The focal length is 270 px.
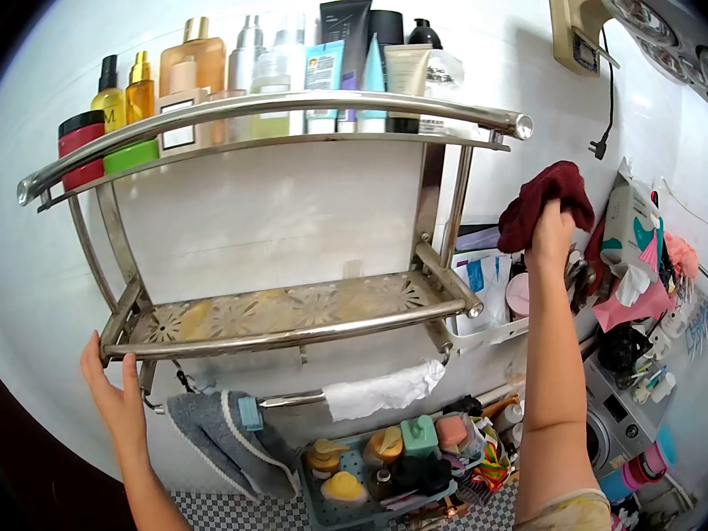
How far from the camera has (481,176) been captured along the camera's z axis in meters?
0.378

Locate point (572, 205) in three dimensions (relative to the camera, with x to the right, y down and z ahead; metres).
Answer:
(0.247, -0.072, 0.230)

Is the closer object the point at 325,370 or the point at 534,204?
the point at 534,204

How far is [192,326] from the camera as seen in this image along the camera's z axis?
0.991 ft

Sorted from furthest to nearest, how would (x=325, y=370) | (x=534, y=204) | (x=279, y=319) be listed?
(x=325, y=370) → (x=279, y=319) → (x=534, y=204)

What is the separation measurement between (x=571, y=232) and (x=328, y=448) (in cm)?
49.8

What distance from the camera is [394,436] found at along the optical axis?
1.392ft

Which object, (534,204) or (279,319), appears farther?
(279,319)

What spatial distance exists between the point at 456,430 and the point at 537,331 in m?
0.506

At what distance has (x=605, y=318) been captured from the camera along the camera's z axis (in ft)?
1.825

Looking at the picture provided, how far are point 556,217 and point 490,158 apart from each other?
0.176 m

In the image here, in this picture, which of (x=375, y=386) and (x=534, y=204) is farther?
(x=375, y=386)

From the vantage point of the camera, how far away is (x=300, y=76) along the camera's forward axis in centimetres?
21.9

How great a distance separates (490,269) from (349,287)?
23.9cm

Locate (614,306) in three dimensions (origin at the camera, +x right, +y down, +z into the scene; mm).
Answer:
(834, 121, 561)

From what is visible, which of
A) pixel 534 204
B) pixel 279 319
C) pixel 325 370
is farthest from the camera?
pixel 325 370

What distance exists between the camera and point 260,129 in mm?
226

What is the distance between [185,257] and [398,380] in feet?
1.125

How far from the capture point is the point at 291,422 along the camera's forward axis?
0.644m

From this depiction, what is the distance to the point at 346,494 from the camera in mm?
402

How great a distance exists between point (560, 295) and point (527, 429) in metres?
0.166

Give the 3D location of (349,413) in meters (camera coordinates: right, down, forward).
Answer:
(-0.010, 0.217, 0.358)

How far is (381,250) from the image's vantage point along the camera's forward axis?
397mm
